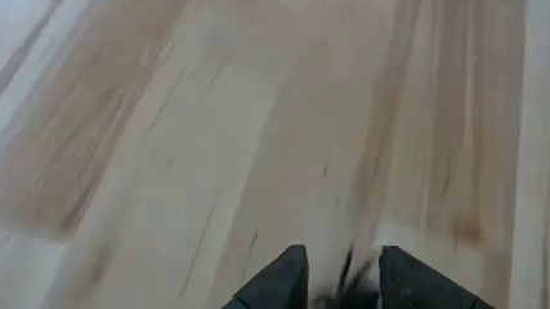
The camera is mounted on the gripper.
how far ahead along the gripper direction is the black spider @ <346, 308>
It's 0.6 centimeters.

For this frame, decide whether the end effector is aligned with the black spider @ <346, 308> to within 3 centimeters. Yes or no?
yes

